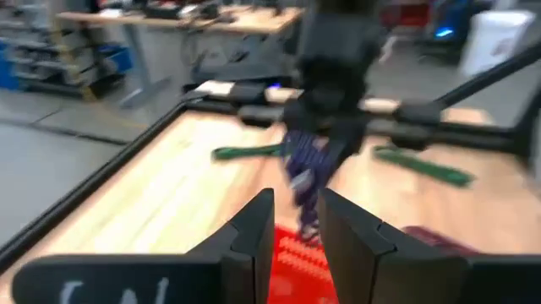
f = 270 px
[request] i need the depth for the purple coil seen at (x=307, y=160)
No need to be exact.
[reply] approximately 9 inches
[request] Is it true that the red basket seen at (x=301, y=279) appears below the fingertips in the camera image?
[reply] yes
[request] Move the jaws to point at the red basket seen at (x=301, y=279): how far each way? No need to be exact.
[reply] right 1 inch / down 8 inches
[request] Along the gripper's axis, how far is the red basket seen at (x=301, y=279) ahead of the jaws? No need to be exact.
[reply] approximately 7 inches
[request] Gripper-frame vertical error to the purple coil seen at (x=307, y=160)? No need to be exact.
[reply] down 1 inch
